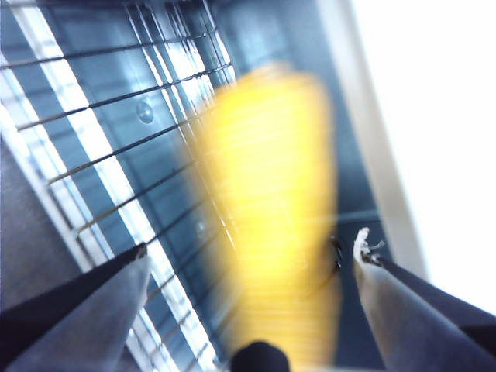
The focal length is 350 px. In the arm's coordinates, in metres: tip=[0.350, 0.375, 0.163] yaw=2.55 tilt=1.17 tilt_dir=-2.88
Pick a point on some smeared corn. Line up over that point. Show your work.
Smeared corn: at (271, 225)
Where the gripper would land: (48, 277)
Error right in the picture ~ 0.092 m
Error up in the picture ~ 0.039 m
Picture right, in the arm's axes = (cos(yaw), sin(yaw)) = (cos(2.55), sin(2.55)) = (-0.830, 0.558)
Picture up, in the arm's axes = (-sin(yaw), cos(yaw)) = (-0.558, -0.830)
Move = error right * picture right + error up * picture up = 0.092 * (-0.830, 0.558) + 0.039 * (-0.558, -0.830) = (-0.098, 0.019) m
Target = tip + move = (0.350, 0.375) + (-0.098, 0.019) = (0.252, 0.394) m
Distance to move = sqrt((-0.098)**2 + 0.019**2) = 0.100 m
Already lined up (within 0.02 m)? 0.100 >= 0.02, so no
